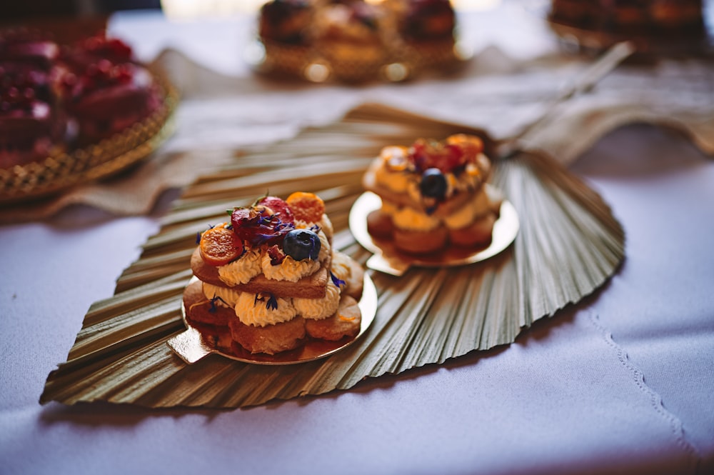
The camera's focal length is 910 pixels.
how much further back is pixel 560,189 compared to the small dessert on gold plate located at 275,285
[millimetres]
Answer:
124mm
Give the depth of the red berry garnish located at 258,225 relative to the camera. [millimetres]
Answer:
368mm
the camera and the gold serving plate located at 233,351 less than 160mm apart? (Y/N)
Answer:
N
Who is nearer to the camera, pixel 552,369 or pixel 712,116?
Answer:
Pixel 552,369
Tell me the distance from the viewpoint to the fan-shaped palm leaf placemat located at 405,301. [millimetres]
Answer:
398mm
